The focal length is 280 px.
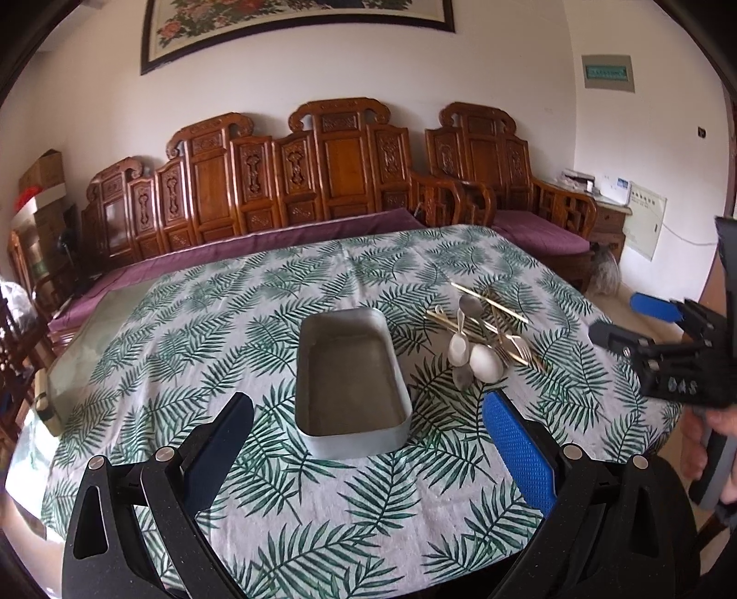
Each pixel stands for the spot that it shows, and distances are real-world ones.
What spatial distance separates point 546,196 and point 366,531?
177.5 centimetres

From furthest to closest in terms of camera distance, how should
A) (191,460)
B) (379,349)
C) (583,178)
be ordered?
(583,178) > (379,349) > (191,460)

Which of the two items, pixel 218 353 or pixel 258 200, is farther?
pixel 258 200

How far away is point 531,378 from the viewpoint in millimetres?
355

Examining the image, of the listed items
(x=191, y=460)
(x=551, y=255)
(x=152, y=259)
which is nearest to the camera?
(x=191, y=460)

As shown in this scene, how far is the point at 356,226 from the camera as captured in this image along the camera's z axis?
1.24 meters

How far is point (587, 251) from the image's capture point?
3.457 feet

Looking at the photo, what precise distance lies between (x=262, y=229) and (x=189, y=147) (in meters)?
0.66

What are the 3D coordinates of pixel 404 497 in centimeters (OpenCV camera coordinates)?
(3.7, 18.7, 24.3)

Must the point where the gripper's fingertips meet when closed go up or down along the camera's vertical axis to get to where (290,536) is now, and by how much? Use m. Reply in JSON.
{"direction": "down", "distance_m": 0.184}

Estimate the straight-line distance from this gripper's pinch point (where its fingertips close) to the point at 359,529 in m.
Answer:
0.19

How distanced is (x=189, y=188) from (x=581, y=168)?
2583mm

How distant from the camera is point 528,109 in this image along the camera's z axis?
4.150 feet

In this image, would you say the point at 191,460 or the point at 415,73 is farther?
the point at 415,73

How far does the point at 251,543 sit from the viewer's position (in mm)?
196

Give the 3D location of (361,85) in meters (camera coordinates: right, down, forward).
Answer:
(-0.034, -1.203, 1.134)

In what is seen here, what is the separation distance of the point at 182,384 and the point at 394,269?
0.49 meters

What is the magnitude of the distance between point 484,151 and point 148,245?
2009 millimetres

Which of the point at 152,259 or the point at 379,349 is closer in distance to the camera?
the point at 379,349

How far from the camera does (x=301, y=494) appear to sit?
9.78 inches

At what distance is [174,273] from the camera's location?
724mm

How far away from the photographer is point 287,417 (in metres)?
0.33

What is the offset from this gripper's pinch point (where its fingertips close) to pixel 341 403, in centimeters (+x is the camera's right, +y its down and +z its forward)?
(-3.5, 8.0, 21.8)

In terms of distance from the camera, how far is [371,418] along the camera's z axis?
0.33m

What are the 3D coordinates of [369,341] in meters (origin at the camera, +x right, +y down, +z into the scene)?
(0.002, 0.043, 0.440)

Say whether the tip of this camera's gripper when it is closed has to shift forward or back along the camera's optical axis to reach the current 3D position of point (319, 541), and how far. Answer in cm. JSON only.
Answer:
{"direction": "forward", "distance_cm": 7.5}

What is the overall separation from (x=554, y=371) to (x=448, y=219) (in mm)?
814
